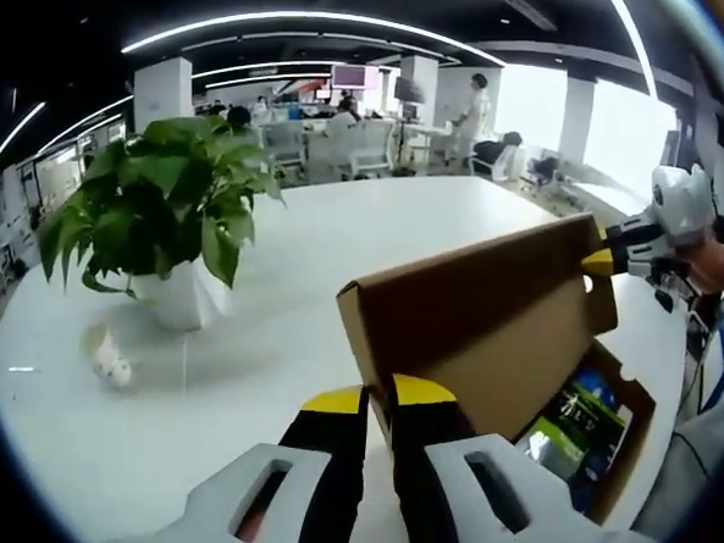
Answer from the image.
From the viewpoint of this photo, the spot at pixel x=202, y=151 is 24 centimetres away.
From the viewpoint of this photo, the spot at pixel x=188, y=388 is 26 centimetres away.
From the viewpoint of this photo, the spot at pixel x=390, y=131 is 247 centimetres away.
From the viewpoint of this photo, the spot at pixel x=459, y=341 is 14 centimetres away.
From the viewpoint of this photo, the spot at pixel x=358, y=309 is 10 centimetres away.
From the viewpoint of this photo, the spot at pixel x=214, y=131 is 26 centimetres away.
